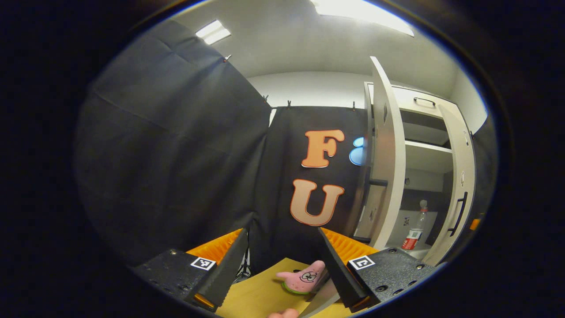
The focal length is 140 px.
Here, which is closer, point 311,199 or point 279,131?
point 311,199

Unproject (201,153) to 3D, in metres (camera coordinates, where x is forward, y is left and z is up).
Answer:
(0.520, 0.336, 0.039)

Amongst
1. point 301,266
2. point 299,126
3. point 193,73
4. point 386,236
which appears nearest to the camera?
point 386,236

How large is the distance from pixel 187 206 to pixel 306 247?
709 millimetres

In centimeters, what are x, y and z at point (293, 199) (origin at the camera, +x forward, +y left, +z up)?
(82.9, -7.4, -26.7)

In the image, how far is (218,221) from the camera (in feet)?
1.90

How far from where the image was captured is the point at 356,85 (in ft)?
4.65

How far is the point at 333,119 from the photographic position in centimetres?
90.6

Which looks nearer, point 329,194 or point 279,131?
point 329,194

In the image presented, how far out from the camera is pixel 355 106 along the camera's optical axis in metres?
0.89

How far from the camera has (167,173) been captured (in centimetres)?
37.7

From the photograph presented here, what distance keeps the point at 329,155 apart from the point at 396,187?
73.4 centimetres

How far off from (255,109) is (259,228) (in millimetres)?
883

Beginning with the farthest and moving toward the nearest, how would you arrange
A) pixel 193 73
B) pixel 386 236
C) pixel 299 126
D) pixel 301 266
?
1. pixel 299 126
2. pixel 301 266
3. pixel 193 73
4. pixel 386 236

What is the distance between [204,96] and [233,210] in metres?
0.66

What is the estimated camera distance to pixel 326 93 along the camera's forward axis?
61.14 inches

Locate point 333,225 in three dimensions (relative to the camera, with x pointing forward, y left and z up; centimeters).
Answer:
(68.8, -29.7, -41.4)

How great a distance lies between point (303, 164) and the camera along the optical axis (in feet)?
2.90

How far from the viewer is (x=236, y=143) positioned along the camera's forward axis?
72.6 cm

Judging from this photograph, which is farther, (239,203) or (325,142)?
(325,142)

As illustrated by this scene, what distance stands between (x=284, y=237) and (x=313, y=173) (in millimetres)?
494

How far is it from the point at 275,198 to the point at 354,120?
2.597ft

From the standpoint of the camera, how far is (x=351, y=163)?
766 mm
